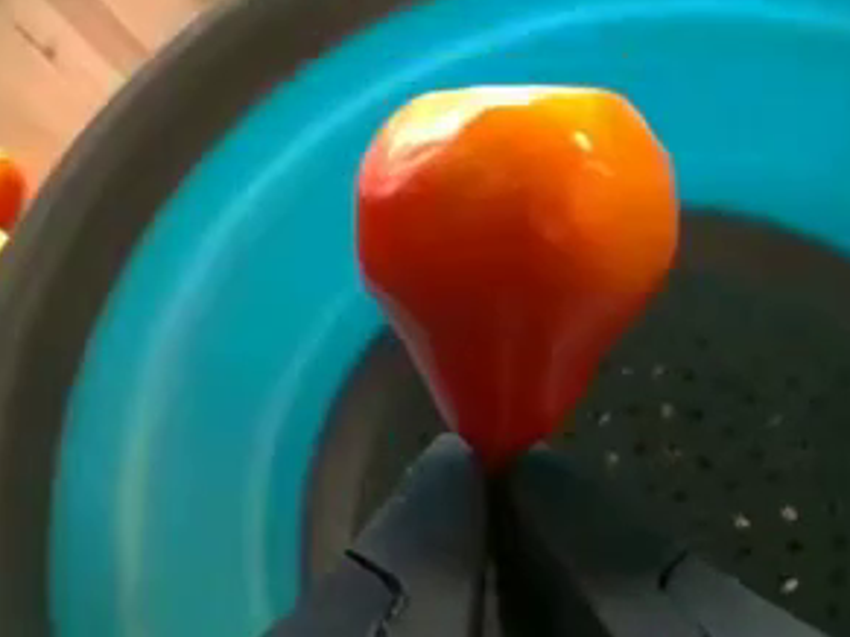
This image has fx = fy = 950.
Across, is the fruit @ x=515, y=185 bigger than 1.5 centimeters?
yes
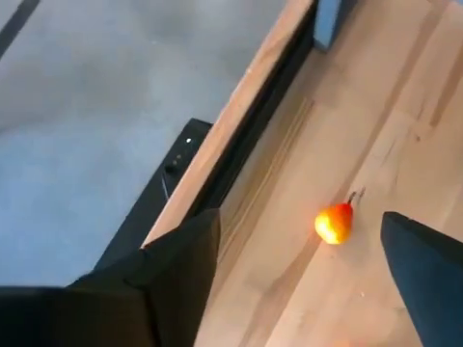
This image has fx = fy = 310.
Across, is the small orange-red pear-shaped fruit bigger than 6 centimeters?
no
